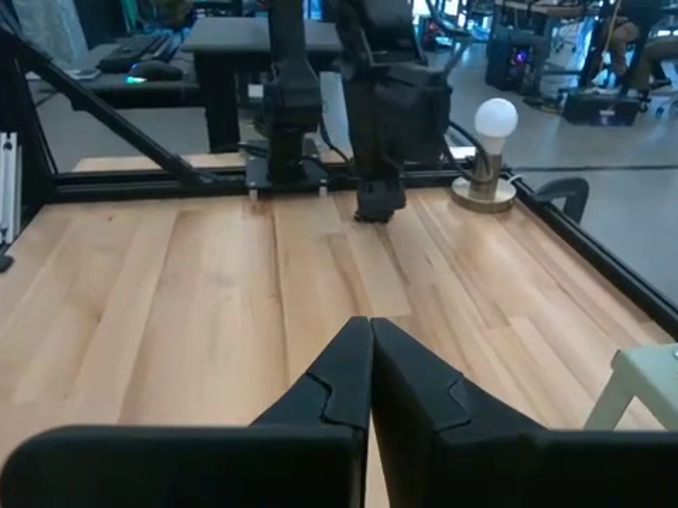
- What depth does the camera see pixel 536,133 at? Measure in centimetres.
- ~373.9 centimetres
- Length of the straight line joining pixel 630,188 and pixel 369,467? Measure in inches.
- ~125.1 inches
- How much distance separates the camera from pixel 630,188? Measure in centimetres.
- ~287.9 centimetres
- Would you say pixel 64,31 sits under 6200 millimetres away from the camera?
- yes
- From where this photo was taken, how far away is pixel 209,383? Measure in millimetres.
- ~396 millimetres
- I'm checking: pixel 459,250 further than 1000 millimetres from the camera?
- no
